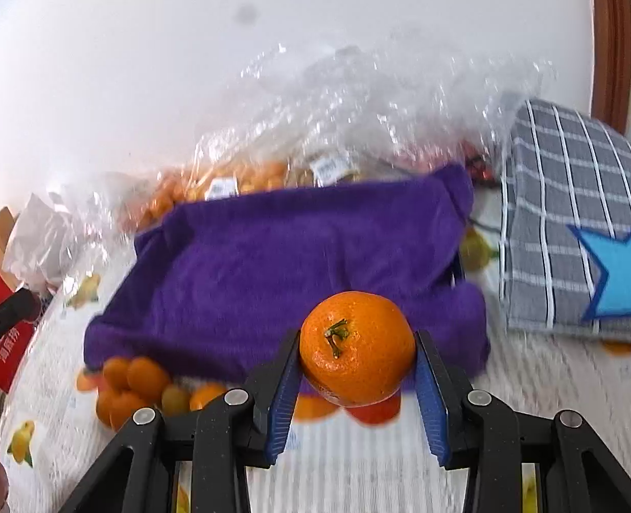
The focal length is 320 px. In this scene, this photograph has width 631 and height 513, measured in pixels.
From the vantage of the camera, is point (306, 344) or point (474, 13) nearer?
point (306, 344)

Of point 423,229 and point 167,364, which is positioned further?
point 423,229

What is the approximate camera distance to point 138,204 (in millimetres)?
429

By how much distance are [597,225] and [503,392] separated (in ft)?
0.64

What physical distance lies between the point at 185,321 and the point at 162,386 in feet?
0.26

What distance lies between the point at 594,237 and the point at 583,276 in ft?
0.19

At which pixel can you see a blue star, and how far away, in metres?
(607, 242), 0.196 metres

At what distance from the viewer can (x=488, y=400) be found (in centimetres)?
6.8

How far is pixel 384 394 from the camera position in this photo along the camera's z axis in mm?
98

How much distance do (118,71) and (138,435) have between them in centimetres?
61.4

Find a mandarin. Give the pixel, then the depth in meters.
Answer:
(357, 347), 0.094 meters

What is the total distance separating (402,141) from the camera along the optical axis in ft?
1.16

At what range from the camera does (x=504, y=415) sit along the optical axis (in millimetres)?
62

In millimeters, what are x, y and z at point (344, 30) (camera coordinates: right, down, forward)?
(31, -329, 372)

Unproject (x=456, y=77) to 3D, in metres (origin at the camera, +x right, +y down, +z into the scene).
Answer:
(0.138, -0.184, 0.260)

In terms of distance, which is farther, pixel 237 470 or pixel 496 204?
pixel 496 204

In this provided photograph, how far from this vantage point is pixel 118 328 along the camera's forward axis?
26.8cm

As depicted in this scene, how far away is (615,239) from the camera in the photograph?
19.3cm

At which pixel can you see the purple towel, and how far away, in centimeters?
(275, 263), 31.3 centimeters

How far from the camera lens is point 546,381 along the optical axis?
0.519 feet

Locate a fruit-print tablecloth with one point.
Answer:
(352, 488)
